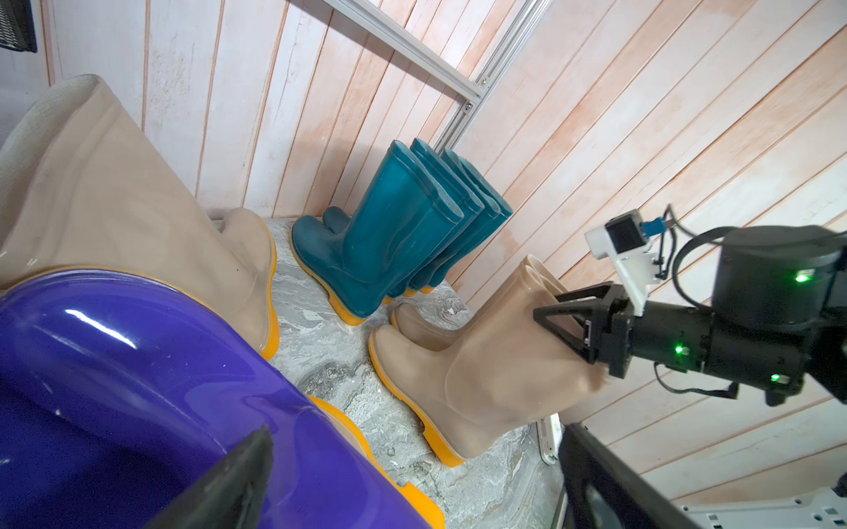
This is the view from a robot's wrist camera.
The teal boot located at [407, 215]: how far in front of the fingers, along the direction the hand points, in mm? ~366 millimetres
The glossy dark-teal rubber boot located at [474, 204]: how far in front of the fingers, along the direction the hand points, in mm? ~409 millimetres
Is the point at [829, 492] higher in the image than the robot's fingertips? No
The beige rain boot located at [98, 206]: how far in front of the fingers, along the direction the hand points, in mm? ~118 millimetres
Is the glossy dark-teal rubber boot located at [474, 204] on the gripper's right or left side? Right
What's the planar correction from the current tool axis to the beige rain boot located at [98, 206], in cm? Left by 19.6 centimetres, up by 3.9 centimetres
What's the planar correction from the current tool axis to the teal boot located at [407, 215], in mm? Left by 13 millimetres, down by 43 millimetres
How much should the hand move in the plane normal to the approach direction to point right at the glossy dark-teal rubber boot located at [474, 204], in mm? Right by 95 millimetres, down by 39 millimetres
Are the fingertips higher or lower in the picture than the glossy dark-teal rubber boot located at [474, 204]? Lower
